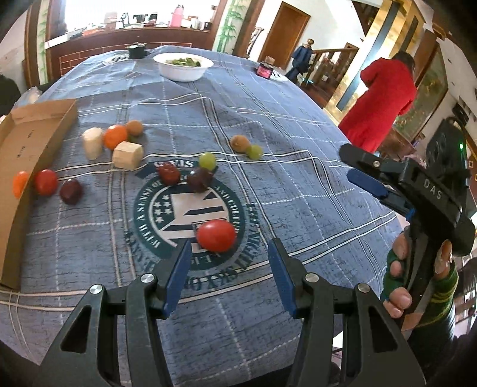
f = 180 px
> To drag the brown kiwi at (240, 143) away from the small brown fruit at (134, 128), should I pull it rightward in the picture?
yes
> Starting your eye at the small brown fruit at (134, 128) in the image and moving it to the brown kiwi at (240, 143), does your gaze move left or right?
right
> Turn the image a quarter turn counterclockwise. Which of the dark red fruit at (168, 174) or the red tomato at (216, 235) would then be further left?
the dark red fruit
